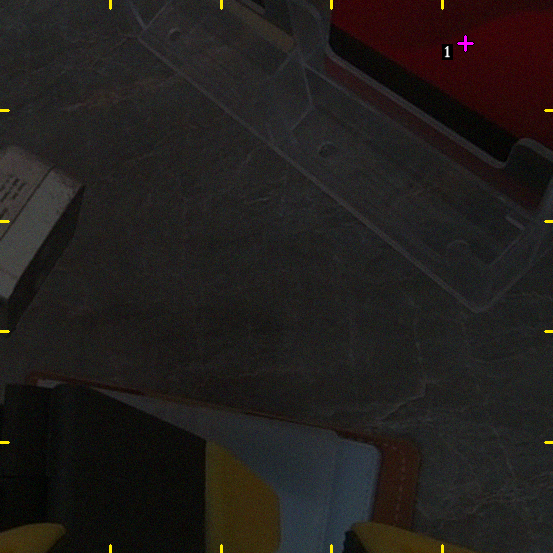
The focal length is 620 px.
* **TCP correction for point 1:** Right 6.7 centimeters; up 6.8 centimeters.
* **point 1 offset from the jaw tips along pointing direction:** 10.4 centimeters.
